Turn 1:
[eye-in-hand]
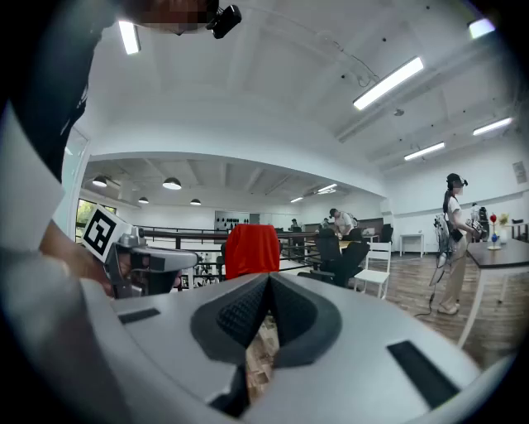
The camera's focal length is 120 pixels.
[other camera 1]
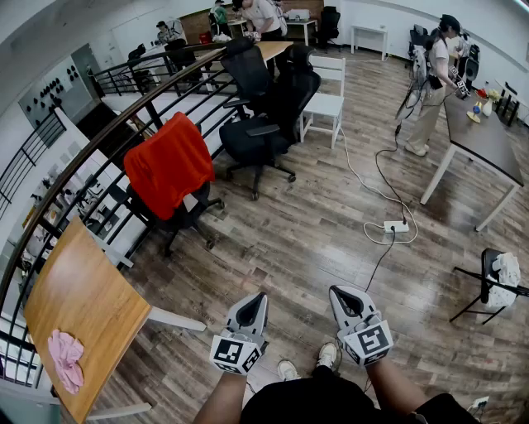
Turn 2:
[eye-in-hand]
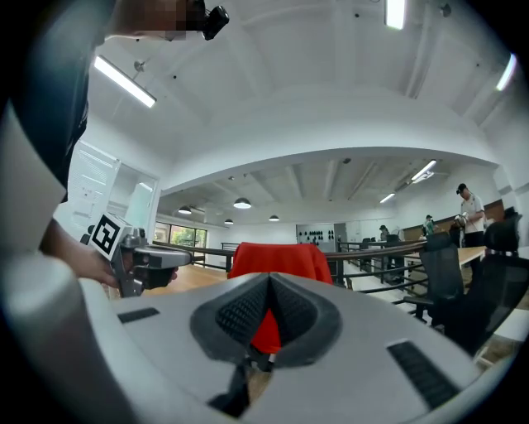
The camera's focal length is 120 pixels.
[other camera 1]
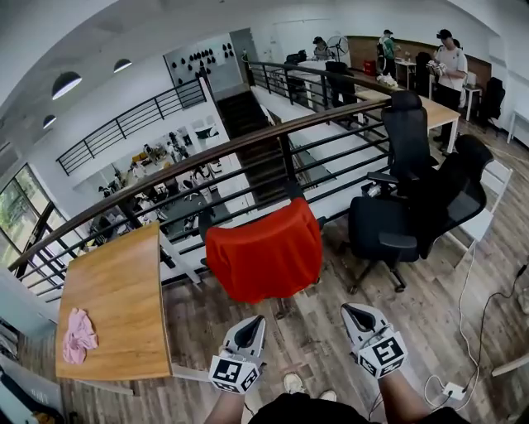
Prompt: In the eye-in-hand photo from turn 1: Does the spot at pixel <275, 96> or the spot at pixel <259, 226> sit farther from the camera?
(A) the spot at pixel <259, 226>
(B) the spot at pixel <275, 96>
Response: B

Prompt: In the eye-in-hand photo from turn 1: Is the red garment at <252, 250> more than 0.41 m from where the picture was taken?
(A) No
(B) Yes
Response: B

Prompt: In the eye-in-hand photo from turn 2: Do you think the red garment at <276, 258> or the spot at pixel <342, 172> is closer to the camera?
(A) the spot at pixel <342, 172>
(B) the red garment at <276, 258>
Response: B

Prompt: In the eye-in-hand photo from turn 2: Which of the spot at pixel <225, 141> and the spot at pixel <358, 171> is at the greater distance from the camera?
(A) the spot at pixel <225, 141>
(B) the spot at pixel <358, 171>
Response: B

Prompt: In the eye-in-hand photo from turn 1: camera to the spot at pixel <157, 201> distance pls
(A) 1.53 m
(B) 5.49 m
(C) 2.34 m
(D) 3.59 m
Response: B

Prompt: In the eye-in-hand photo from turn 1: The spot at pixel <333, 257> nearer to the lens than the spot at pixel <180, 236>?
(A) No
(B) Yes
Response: A

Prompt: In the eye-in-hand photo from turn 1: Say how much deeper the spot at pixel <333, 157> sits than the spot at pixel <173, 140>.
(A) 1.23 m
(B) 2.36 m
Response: A

